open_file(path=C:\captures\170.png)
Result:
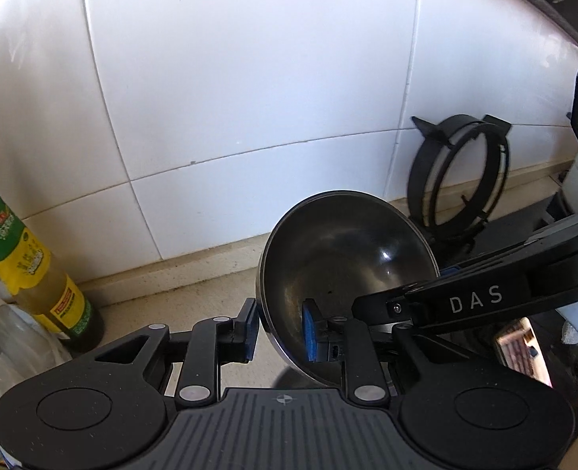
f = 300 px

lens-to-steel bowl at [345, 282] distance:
18.0cm.
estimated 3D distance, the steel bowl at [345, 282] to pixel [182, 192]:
20.9cm.
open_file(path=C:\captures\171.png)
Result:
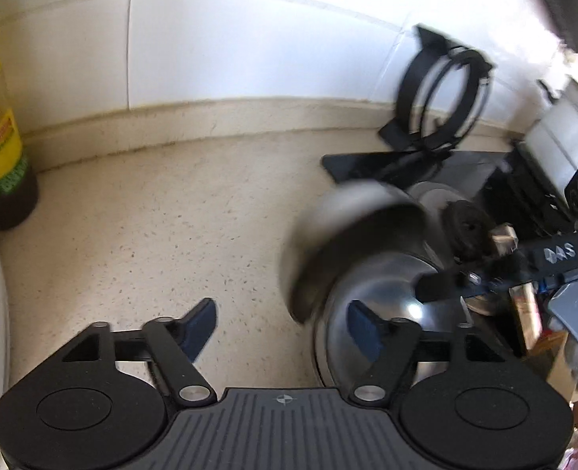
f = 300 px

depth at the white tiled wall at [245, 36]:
24.4cm.
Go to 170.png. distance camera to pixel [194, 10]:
18.4cm.
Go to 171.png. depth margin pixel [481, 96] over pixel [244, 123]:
7.7cm.
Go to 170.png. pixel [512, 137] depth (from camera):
45.3cm.
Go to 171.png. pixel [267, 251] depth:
25.2cm.
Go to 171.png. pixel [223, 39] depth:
23.6cm.
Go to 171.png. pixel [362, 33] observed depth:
29.1cm.
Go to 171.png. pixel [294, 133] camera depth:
36.5cm.
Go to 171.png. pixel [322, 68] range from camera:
32.0cm.
